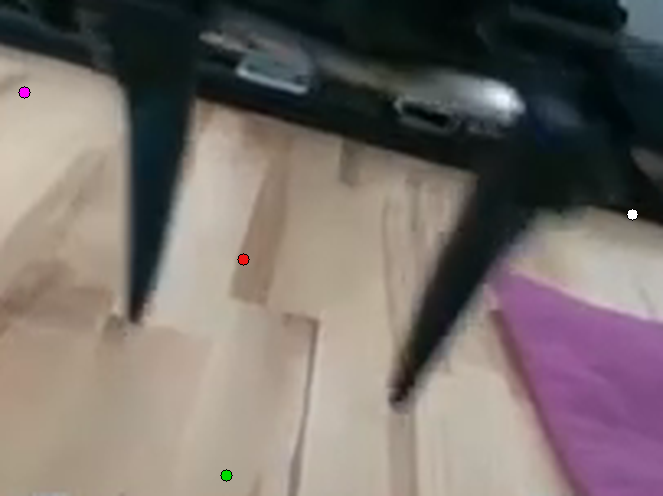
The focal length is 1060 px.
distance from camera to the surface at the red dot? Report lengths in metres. ~0.459m.
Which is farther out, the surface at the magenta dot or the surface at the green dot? The surface at the magenta dot.
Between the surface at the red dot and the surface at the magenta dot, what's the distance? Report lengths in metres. ~0.181m.
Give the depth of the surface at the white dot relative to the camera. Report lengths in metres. ~0.650m.
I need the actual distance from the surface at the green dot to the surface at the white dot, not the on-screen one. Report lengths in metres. ~0.395m.
